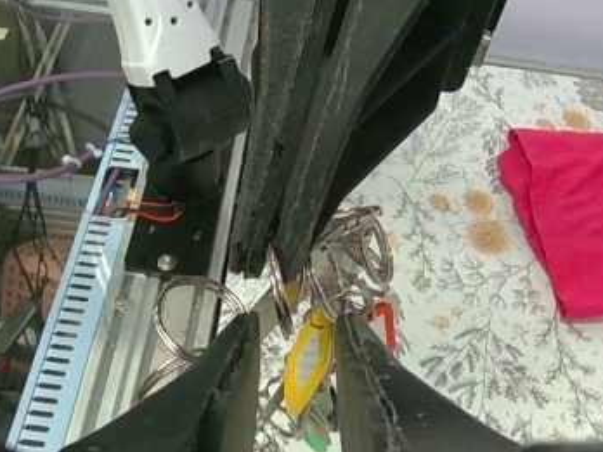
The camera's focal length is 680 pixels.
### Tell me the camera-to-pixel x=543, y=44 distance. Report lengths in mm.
Depth: 827 mm.

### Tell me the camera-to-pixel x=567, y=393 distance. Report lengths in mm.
Depth: 541 mm.

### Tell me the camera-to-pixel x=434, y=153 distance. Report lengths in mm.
Depth: 683 mm.

